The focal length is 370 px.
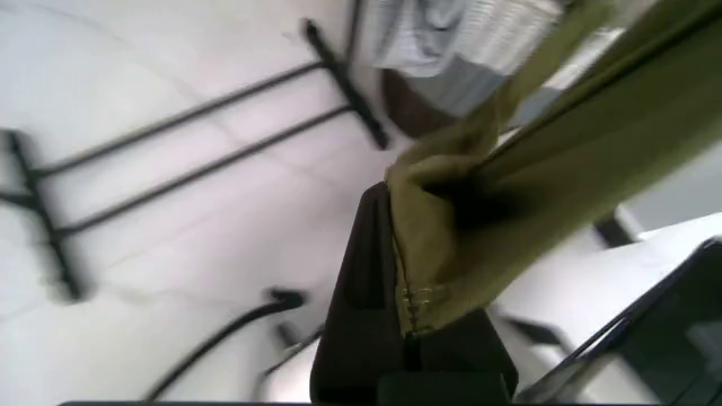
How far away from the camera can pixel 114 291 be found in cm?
70.8

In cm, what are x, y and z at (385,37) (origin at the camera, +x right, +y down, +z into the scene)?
(3.6, -24.8, 54.2)

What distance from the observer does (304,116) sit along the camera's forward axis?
88.7cm

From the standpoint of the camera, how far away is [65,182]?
757 millimetres

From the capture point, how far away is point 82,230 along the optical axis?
732mm

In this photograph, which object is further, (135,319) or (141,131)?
(141,131)

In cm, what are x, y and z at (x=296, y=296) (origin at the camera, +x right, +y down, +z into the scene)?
(-13.3, 18.7, 74.3)

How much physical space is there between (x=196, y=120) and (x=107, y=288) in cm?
40.2

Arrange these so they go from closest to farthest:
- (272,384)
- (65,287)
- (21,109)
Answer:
(272,384), (65,287), (21,109)

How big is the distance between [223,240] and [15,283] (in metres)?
0.387

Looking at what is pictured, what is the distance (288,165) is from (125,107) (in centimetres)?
39.6

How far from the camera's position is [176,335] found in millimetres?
698

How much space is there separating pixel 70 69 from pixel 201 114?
0.322m

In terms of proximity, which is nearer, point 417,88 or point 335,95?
point 417,88

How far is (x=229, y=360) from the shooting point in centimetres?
69.5

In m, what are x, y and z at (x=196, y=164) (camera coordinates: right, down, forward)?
(-0.368, -0.090, 0.812)

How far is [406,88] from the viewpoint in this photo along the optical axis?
765mm

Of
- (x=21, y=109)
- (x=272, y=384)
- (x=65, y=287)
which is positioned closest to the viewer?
(x=272, y=384)

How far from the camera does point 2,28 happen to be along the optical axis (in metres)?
0.844

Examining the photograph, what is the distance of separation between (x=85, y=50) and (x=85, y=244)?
479mm

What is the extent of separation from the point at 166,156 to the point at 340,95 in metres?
0.432

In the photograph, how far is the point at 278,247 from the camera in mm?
781

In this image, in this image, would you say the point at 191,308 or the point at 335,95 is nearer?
the point at 191,308
